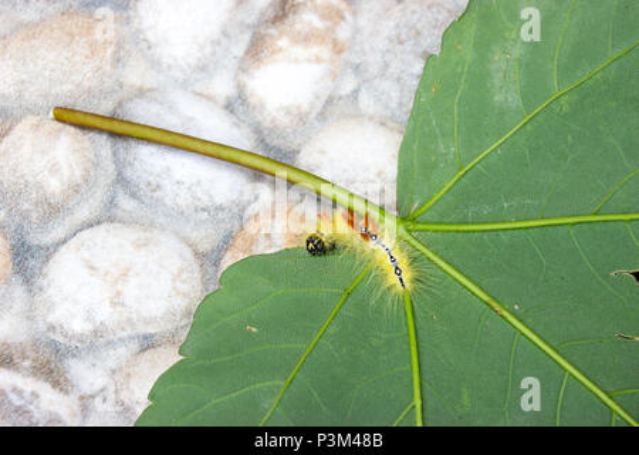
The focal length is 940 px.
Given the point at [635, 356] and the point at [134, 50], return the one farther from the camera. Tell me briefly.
The point at [134, 50] lies farther out.
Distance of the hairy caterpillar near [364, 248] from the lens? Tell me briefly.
18.7 cm or so.
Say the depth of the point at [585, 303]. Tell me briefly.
The depth is 17.6 cm.
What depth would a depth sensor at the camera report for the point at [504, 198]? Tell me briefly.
About 17.8 cm from the camera.
